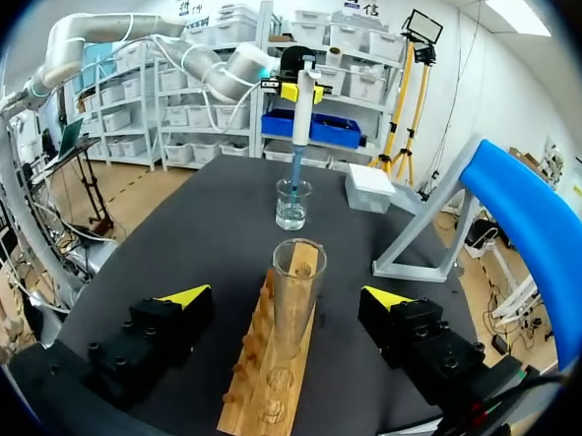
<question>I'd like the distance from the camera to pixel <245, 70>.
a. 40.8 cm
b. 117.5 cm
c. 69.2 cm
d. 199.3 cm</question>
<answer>a. 40.8 cm</answer>
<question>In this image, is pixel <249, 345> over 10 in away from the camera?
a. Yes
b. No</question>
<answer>b. No</answer>
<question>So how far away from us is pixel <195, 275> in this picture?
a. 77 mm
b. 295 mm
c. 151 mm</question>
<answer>b. 295 mm</answer>
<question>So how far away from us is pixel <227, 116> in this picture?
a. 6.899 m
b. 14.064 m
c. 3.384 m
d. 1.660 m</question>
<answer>d. 1.660 m</answer>
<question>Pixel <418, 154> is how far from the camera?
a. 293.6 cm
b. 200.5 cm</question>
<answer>b. 200.5 cm</answer>
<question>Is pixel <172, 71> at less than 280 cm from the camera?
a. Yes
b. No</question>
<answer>a. Yes</answer>
